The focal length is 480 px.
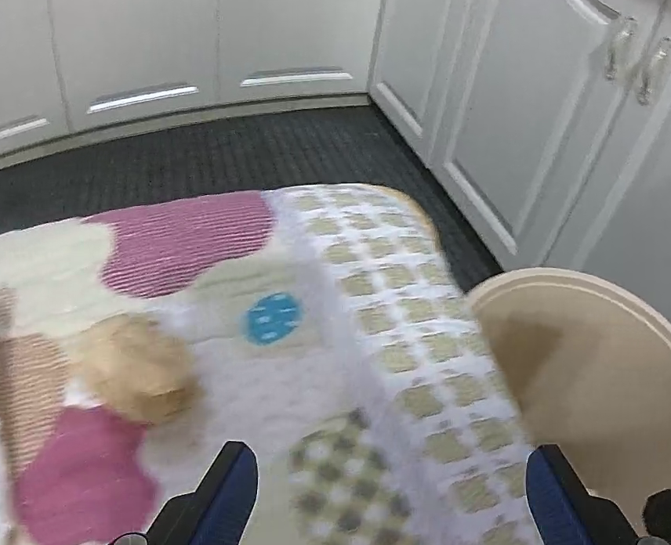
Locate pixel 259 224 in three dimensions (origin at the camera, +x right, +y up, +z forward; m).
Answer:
(-0.047, 0.030, 0.298)

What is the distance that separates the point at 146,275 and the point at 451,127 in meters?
0.943

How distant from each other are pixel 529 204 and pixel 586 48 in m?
0.322

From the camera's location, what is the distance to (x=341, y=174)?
1.241 m

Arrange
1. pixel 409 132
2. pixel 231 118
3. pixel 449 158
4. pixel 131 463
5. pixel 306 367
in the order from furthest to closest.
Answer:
pixel 231 118 > pixel 409 132 > pixel 449 158 > pixel 306 367 > pixel 131 463

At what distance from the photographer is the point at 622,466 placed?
1.345 feet

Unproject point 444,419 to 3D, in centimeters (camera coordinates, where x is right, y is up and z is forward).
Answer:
(5.1, -6.9, 21.6)

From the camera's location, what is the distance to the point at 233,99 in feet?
4.501

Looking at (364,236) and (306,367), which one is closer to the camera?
(306,367)

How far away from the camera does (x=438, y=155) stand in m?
1.136

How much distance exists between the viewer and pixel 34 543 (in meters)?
0.158

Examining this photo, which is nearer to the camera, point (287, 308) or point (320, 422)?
point (320, 422)

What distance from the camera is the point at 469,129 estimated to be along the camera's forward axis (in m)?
0.993

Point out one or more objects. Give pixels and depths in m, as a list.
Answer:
- soft patterned cloth (208, 308): 0.253 m
- dark ribbed floor mat (208, 152): 1.280 m

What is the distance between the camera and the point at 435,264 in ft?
0.943

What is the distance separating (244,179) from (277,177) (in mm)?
82

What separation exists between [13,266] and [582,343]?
1.581ft

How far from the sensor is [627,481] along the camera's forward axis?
1.297 ft
